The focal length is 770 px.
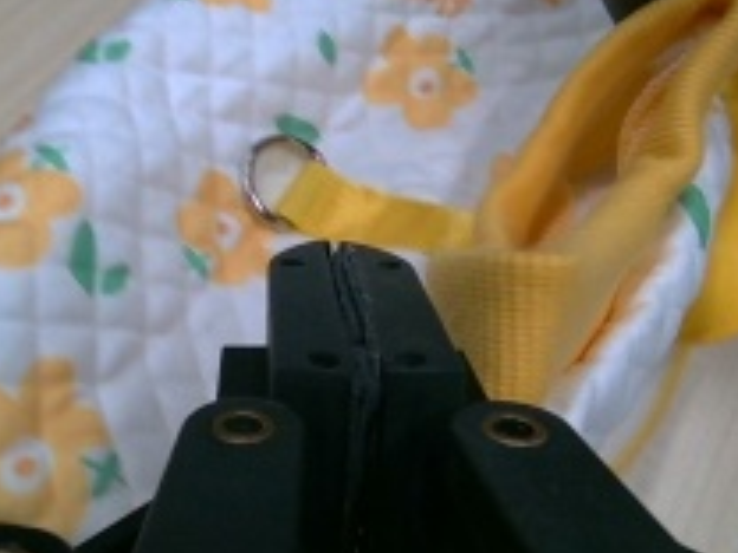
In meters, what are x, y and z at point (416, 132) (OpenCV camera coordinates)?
(0.011, -0.037, 0.199)

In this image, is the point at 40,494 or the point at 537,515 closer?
the point at 537,515

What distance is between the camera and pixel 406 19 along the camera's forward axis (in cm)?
20.4

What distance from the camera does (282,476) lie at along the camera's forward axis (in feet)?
0.212

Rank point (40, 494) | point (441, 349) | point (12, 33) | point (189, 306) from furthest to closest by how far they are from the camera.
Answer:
point (12, 33)
point (189, 306)
point (40, 494)
point (441, 349)

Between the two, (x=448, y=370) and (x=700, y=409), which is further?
(x=700, y=409)

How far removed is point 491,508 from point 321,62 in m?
0.148

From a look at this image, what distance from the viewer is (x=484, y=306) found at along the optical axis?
0.098 meters

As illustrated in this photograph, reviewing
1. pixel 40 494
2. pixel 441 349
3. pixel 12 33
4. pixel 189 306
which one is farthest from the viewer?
pixel 12 33

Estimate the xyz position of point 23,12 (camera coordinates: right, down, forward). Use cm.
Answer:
(-10.2, -7.8, 21.6)

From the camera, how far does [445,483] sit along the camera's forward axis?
77 millimetres

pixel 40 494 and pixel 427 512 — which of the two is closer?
pixel 427 512

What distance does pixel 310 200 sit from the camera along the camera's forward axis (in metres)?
0.181

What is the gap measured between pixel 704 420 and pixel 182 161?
13.4 cm

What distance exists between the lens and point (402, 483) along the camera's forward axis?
0.080 m

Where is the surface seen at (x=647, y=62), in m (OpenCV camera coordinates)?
(0.044, -0.035, 0.131)

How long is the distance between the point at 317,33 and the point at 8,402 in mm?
116

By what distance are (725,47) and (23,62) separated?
17.6cm

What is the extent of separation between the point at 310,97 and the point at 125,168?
0.057 metres

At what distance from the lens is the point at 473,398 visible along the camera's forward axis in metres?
0.082

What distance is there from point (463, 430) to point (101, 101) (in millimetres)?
115

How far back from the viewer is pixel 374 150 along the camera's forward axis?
0.195 m

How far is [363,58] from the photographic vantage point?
198mm
